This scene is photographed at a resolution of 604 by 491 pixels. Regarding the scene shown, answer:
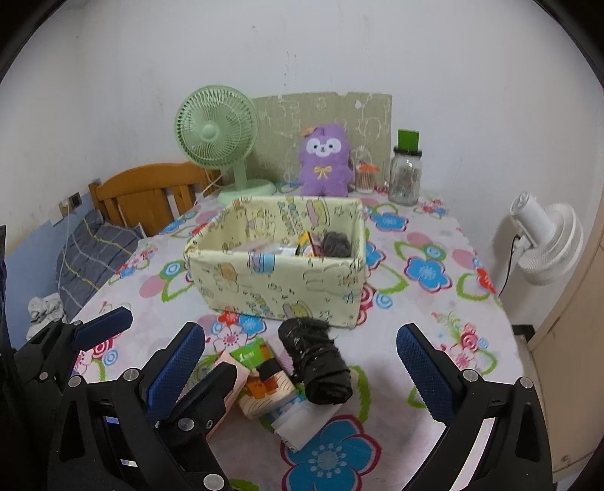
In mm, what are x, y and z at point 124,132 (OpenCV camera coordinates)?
(-781, -562, 693)

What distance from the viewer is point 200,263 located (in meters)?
0.23

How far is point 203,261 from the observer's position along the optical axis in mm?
230

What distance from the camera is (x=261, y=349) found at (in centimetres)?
21.6

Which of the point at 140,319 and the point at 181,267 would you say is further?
the point at 181,267

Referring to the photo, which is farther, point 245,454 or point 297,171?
point 297,171

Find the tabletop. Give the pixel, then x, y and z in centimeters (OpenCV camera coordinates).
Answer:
[434, 321], at (16.8, 7.8, 24.9)

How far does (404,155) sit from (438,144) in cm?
19.4

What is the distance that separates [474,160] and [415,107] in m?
0.24

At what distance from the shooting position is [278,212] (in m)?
0.35

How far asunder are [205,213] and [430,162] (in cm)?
65.6

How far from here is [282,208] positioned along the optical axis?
13.56 inches

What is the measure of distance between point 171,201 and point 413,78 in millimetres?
989

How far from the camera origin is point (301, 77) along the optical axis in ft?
1.67

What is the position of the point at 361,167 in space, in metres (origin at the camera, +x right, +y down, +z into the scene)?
(0.157, -0.233, 0.550)

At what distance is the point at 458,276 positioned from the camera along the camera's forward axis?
0.31m

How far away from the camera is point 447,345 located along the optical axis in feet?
0.71

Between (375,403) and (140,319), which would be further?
(140,319)

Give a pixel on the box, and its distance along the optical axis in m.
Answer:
(279, 283), 0.231 m
